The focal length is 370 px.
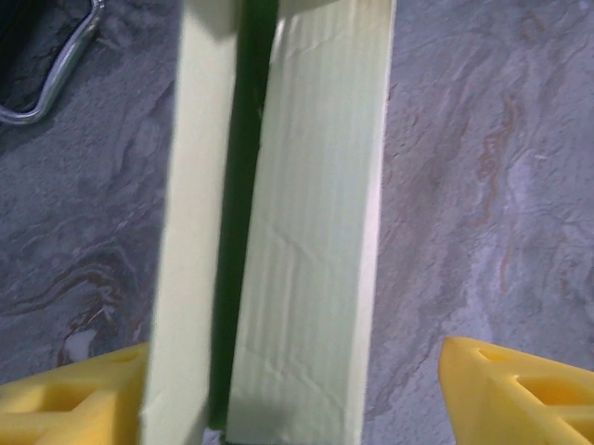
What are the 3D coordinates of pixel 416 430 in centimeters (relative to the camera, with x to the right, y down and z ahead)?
(6.2, 11.2, 19.5)

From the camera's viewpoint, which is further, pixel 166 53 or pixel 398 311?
pixel 166 53

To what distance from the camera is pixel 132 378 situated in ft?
0.235

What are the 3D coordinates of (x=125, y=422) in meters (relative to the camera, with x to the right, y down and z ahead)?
(-0.034, 0.038, 0.069)

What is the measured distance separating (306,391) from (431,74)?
0.657 ft

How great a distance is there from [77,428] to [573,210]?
0.767 feet

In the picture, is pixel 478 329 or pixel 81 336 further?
pixel 81 336

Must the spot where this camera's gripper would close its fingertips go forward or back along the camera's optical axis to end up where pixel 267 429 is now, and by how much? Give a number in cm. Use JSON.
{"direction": "back", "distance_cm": 2.5}

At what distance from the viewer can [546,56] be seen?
205mm

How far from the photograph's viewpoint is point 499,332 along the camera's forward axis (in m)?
0.195

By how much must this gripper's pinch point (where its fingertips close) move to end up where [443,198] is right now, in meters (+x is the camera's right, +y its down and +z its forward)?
(0.078, -0.049, 0.111)

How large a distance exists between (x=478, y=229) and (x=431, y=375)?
8.4 centimetres

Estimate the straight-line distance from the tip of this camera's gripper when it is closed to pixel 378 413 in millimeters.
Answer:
132

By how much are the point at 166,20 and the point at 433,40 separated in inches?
6.59

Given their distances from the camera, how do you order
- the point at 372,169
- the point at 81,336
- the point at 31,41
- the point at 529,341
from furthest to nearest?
the point at 31,41
the point at 81,336
the point at 529,341
the point at 372,169

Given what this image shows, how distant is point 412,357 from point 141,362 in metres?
0.160

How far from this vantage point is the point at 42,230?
228mm

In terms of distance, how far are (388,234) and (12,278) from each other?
0.234 meters

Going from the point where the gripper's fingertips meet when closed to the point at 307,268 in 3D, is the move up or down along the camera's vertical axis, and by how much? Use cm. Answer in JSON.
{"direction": "up", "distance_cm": 2.6}

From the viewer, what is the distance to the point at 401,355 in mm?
199

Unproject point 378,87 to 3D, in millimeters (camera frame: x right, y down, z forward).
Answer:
(15, -27, 71)

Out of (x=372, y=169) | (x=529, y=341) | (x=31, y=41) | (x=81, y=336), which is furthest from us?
(x=31, y=41)

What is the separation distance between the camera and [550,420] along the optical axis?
55mm

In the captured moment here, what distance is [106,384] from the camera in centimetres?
6.8

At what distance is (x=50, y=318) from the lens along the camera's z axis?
0.222m

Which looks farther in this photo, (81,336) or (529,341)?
(81,336)

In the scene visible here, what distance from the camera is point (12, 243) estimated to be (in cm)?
22.9
